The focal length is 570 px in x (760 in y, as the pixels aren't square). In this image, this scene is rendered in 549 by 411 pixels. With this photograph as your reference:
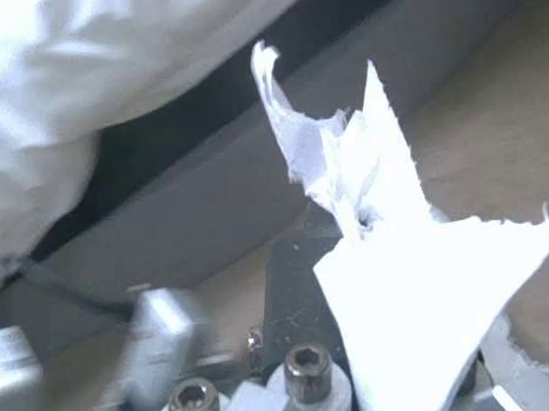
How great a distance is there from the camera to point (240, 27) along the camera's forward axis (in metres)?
0.751

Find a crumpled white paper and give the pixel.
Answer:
[404,283]

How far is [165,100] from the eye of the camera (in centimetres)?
77.4

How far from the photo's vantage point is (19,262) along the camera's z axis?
78.8 centimetres

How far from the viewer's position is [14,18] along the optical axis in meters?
0.689

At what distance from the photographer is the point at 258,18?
2.467 ft
